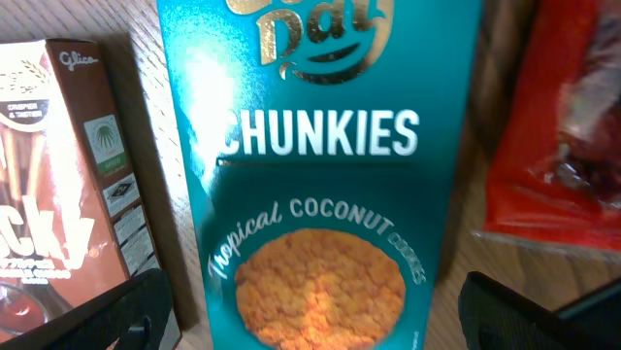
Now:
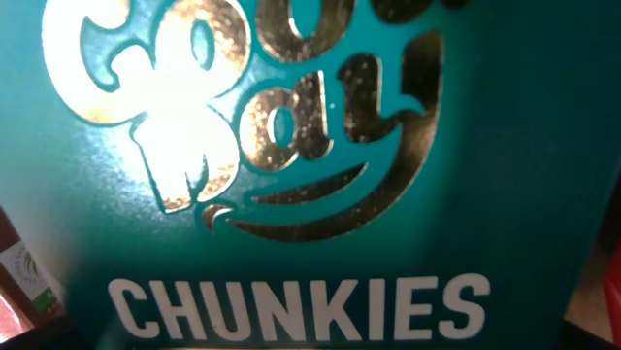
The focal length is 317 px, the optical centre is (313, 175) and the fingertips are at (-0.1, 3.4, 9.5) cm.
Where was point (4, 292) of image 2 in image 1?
[80, 147]
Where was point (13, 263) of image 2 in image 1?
[91, 133]
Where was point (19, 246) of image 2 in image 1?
[101, 120]
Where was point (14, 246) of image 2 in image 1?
[98, 119]
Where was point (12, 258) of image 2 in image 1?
[91, 129]
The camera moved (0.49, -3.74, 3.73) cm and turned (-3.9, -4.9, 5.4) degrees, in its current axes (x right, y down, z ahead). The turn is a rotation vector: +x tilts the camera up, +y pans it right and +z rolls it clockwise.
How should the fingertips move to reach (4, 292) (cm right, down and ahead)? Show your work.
In image 1: (80, 147)
Lens distortion: small
Corrected for the turn = (80, 147) rotated by (3.9, 4.9, -5.4) degrees = (116, 147)
Parallax in y = 147 - 292 = -145 px
Pixels from centre = 147 - 175 = -28 px
Depth = (focal length · move down - pixels from centre · move ahead) / parallax = (317 · (-3.74) - (-28) · 3.73) / (-145) = (-1185.58 - (-104.44)) / (-145) = -1081.14 / (-145) = 7.5 cm
Right of the camera = (x - centre x) · depth / focal length = (4 - 313) · 7.5 / 317 = -7.3 cm
Down from the camera = (y - centre y) · depth / focal length = (292 - 175) · 7.5 / 317 = 2.8 cm
From the fingertips = (right, down, depth) - fingertips = (-7.3, 2.8, 7.5) - (-0.1, 3.4, 9.5) = (-7.2, -0.6, -2.0) cm
Between the fingers? no
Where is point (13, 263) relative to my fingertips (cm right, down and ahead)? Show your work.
In image 1: (91, 133)
Lens distortion: small
Corrected for the turn = (91, 133) rotated by (3.9, 4.9, -5.4) degrees = (124, 133)
Parallax in y = 133 - 263 = -130 px
Pixels from centre = 133 - 175 = -42 px
Depth = (focal length · move down - pixels from centre · move ahead) / parallax = (317 · (-3.74) - (-42) · 3.73) / (-130) = (-1185.58 - (-156.66)) / (-130) = -1028.92 / (-130) = 7.9 cm
Right of the camera = (x - centre x) · depth / focal length = (13 - 313) · 7.9 / 317 = -7.5 cm
Down from the camera = (y - centre y) · depth / focal length = (263 - 175) · 7.9 / 317 = 2.2 cm
From the fingertips = (right, down, depth) - fingertips = (-7.5, 2.2, 7.9) - (-0.1, 3.4, 9.5) = (-7.4, -1.2, -1.6) cm
Between the fingers? no
